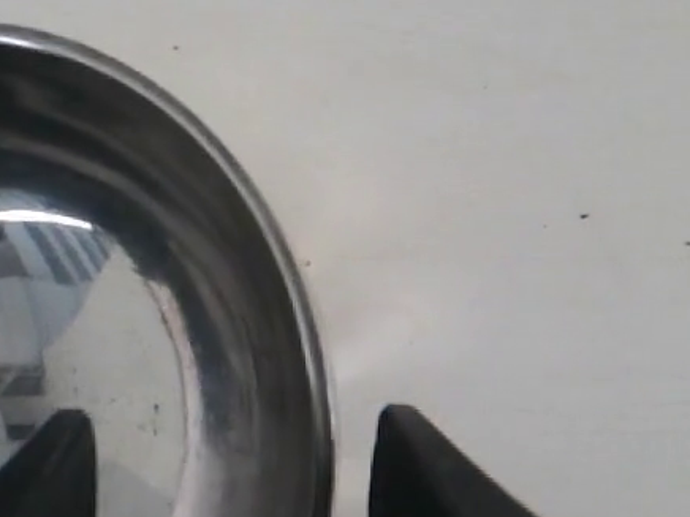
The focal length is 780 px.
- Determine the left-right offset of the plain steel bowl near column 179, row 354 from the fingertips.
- Left: 1.0 centimetres
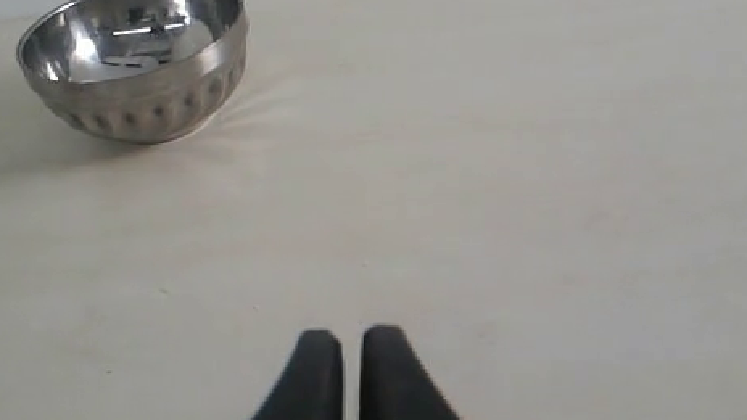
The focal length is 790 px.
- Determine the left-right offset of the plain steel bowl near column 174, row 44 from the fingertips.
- Left: 11.0 centimetres
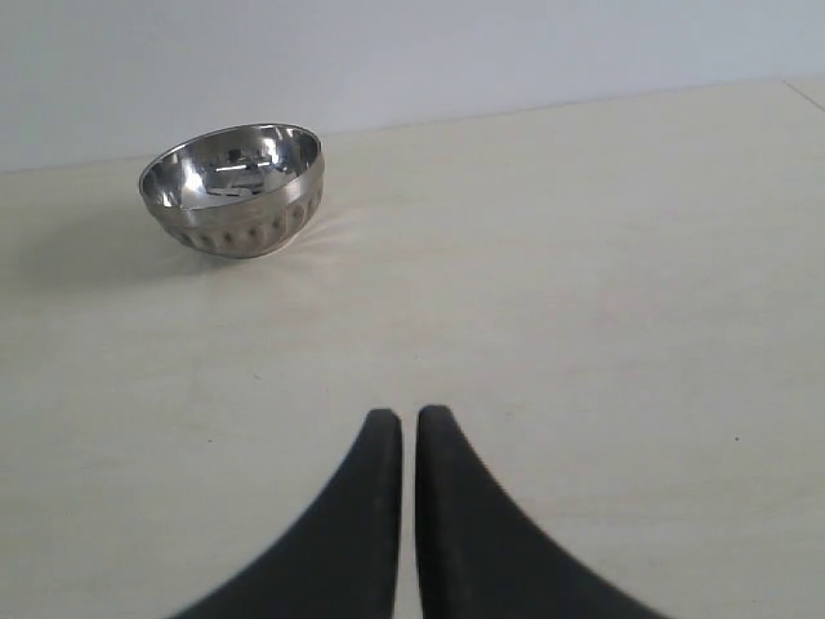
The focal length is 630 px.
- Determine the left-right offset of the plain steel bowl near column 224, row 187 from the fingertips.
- Left: 14.3 centimetres
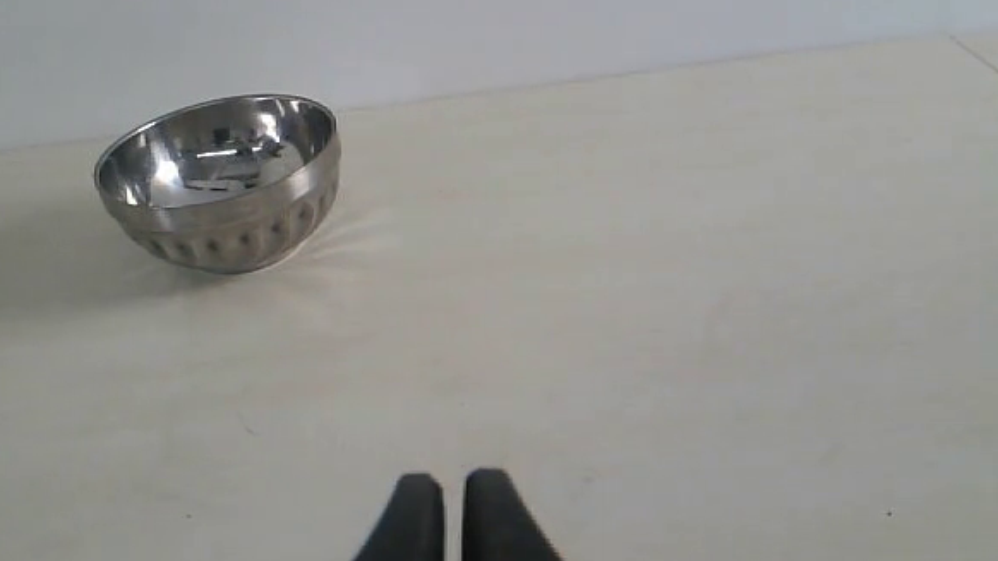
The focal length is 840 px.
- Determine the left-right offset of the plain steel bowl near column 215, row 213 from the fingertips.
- Left: 11.6 centimetres
